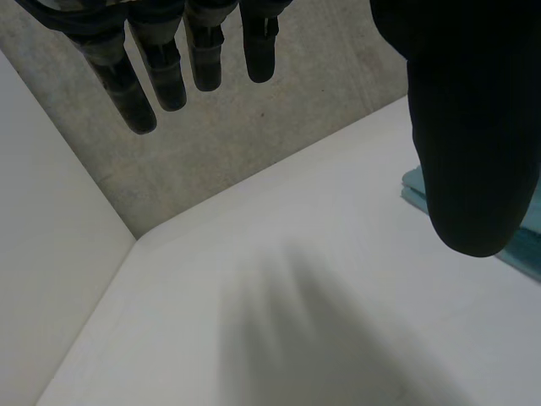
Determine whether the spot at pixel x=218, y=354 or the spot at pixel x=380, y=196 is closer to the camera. The spot at pixel x=218, y=354.
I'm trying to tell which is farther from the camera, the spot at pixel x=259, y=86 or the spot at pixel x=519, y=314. The spot at pixel x=259, y=86.
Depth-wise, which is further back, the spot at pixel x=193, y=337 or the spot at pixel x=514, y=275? The spot at pixel x=193, y=337.
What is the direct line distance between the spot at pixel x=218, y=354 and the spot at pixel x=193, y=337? 45 millimeters.
